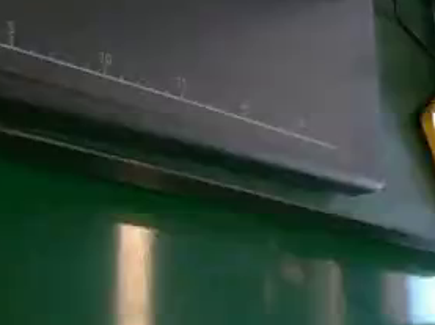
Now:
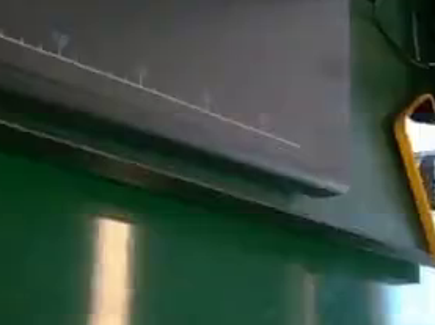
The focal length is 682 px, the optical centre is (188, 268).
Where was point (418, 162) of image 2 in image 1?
out of view
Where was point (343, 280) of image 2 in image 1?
[372, 274]
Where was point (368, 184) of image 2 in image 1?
[399, 179]
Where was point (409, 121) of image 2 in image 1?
out of view
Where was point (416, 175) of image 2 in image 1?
out of view
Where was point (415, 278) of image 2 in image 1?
out of view
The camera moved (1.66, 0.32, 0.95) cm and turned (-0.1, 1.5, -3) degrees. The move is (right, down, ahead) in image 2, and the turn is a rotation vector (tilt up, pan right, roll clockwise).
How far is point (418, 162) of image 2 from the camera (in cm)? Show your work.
Same point in image 1: out of view, so can't triangulate
Depth ≈ 64.1 cm
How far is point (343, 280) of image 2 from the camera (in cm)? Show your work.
Same point in image 1: (372, 274)
Lens distortion: small
Corrected for the turn = (372, 274) rotated by (0.1, -1.5, 3) degrees = (352, 282)
Parallax in x = 352 − 343 = 9 px, too small to triangulate
Depth ≈ 63.5 cm
